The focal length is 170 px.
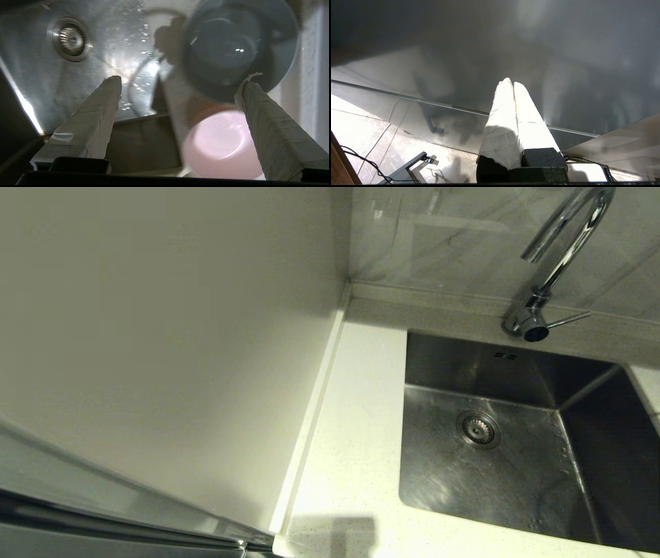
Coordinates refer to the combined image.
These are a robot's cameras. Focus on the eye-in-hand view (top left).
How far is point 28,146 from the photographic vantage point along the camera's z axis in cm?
50.1

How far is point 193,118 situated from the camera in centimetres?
26.1

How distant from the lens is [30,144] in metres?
0.51
